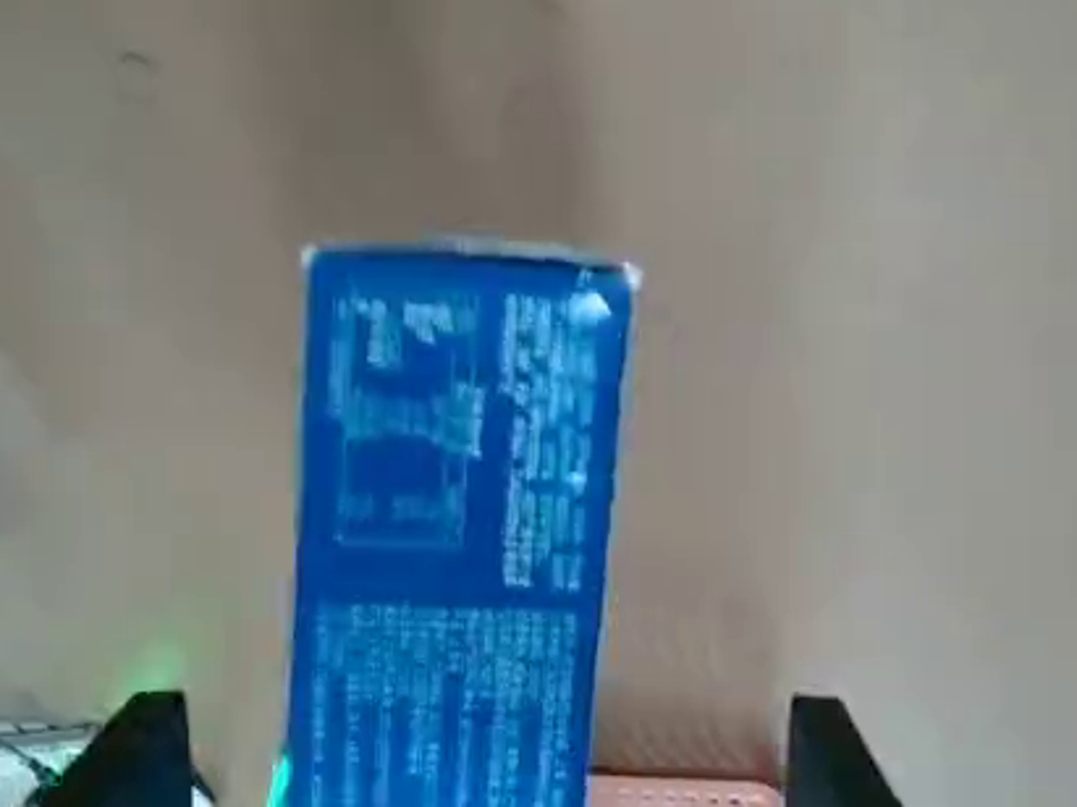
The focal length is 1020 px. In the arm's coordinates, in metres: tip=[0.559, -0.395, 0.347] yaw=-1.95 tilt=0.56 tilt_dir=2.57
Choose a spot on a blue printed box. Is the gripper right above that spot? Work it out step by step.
Blue printed box: at (459, 407)
Spot straight below the gripper: (544, 465)
Gap right in the picture: about -0.017 m
Gap up in the picture: about 0.009 m
Picture right, in the arm's axes = (cos(yaw), sin(yaw)) = (cos(-1.95), sin(-1.95)) = (-0.370, -0.929)
Picture up, in the arm's axes = (-sin(yaw), cos(yaw)) = (0.929, -0.370)
Move = gap right * picture right + gap up * picture up = -0.017 * (-0.370, -0.929) + 0.009 * (0.929, -0.370) = (0.015, 0.012) m
Target = tip + move = (0.559, -0.395) + (0.015, 0.012) = (0.574, -0.383) m
Distance to move = sqrt(0.015^2 + 0.012^2) = 0.019 m
Lined up (within 0.02 m)? 0.019 < 0.02, so yes
